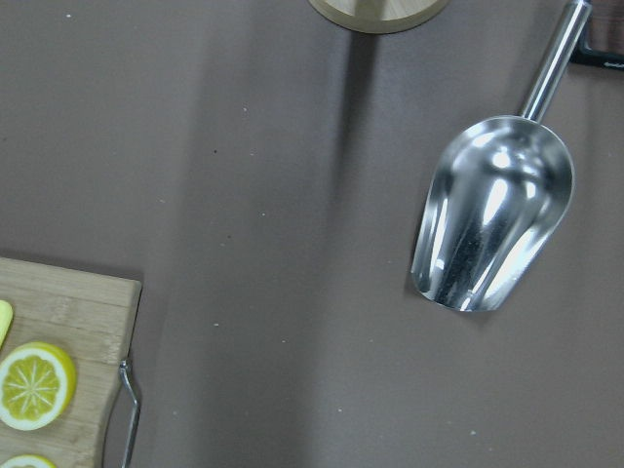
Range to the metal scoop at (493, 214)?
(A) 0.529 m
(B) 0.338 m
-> (B)
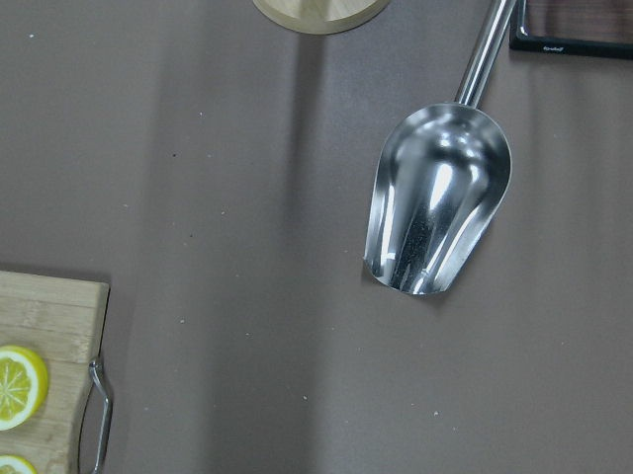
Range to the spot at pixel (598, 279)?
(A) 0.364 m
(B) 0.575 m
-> (A)
